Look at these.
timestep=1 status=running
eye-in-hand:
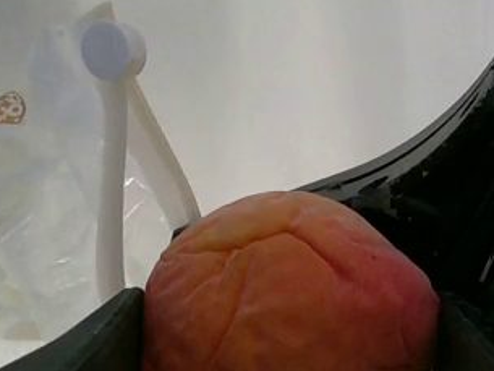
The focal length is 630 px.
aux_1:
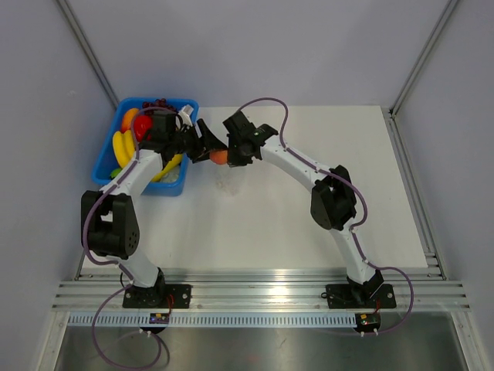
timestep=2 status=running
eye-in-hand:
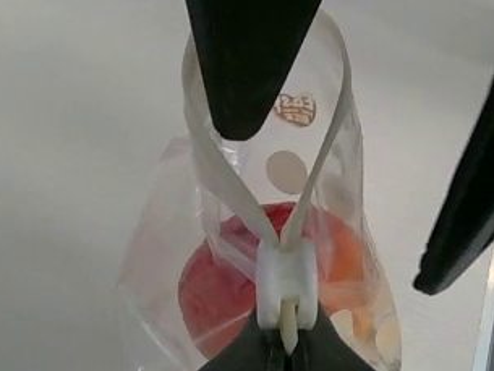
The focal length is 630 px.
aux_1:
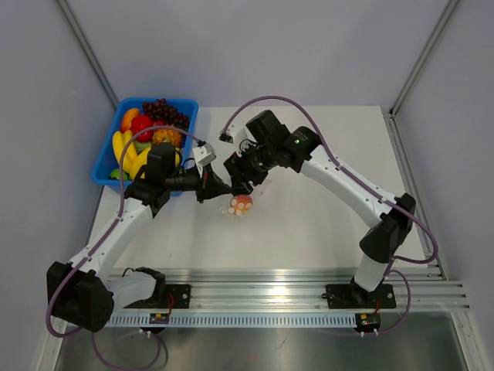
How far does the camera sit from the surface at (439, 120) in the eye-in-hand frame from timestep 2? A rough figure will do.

0.46 metres.

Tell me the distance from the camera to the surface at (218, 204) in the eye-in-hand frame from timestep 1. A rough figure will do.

0.37 metres.

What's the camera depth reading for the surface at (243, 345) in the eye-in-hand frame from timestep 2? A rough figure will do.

0.10 metres.

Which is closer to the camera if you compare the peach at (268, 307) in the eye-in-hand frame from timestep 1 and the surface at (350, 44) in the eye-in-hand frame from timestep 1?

The peach at (268, 307) in the eye-in-hand frame from timestep 1.

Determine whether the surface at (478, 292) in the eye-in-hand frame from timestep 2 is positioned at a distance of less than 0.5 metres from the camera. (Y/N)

Y.

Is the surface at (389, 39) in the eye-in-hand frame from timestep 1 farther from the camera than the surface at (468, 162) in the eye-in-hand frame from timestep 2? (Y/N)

Y.

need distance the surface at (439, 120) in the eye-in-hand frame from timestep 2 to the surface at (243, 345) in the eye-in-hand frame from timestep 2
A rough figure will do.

0.39 metres.

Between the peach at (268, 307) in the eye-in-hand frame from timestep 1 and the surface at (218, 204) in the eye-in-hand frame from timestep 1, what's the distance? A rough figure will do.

0.25 metres.

